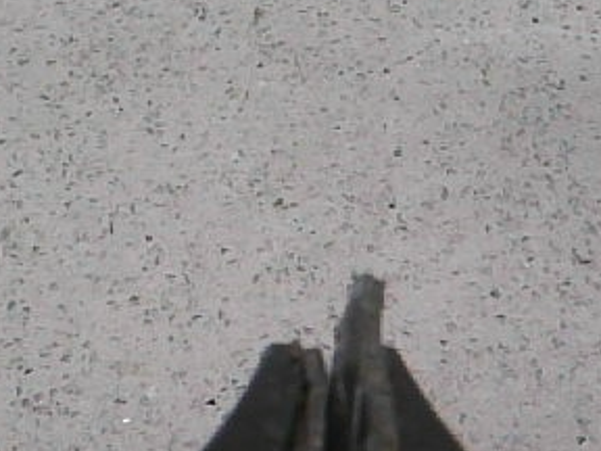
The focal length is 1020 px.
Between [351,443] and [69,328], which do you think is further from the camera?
[69,328]

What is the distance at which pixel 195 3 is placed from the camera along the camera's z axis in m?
0.342

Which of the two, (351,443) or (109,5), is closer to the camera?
(351,443)

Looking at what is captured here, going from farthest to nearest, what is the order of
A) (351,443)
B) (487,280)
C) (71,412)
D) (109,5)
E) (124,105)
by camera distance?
(109,5)
(124,105)
(487,280)
(71,412)
(351,443)

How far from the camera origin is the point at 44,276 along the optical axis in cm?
28.7

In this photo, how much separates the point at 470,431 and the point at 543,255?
58 mm

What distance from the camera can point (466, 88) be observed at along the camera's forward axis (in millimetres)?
323

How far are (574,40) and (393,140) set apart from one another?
7.5cm

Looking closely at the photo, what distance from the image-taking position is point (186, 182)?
0.304 m

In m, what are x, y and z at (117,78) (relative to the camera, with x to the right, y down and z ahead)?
(-0.058, -0.047, 0.325)

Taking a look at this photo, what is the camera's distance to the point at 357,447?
0.100 meters

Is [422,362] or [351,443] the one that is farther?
[422,362]

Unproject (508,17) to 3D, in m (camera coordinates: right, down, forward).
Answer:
(0.070, -0.070, 0.340)

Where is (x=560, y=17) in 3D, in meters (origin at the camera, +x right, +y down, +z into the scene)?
(0.088, -0.070, 0.340)

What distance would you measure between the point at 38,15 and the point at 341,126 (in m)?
0.108

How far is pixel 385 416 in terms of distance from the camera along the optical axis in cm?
10.0

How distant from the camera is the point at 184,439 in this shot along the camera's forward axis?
262mm

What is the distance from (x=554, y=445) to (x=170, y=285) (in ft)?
0.364

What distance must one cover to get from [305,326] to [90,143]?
8.9 centimetres

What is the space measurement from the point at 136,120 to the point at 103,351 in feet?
0.254

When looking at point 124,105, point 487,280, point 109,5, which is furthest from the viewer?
point 109,5

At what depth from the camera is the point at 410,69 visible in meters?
0.328

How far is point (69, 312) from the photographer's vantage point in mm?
281
